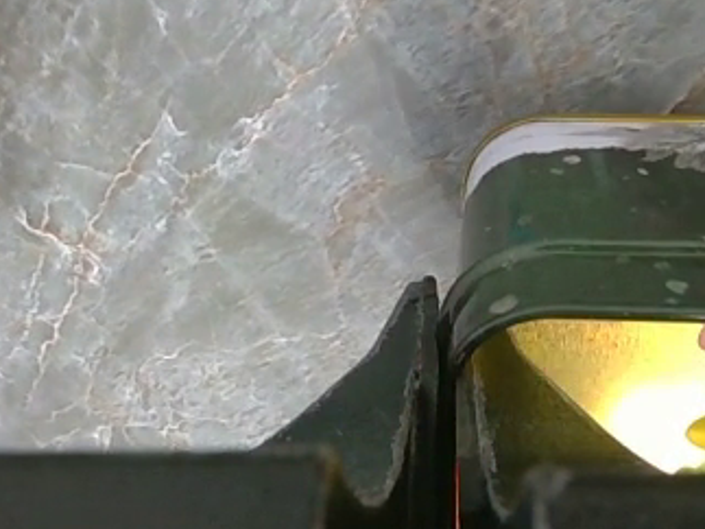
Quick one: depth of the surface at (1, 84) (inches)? 7.5 inches.
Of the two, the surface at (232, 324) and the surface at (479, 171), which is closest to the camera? The surface at (479, 171).
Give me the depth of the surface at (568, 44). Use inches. 5.9 inches.
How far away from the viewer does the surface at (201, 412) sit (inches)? 8.7 inches.
